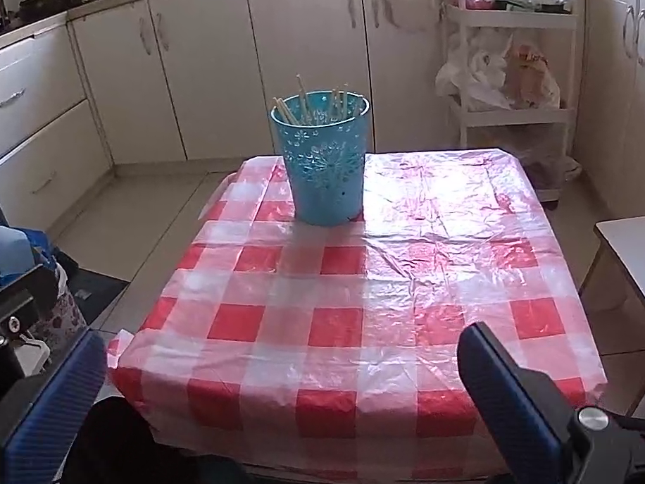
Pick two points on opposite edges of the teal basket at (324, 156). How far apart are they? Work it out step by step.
Physical size ~ 19.7 cm
Edge pixels: (315, 92), (348, 221)
Apparent size = sqrt((348 - 315)**2 + (221 - 92)**2) = 133 px
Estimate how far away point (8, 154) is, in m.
1.233
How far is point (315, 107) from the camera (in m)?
0.630
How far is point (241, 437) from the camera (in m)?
0.400
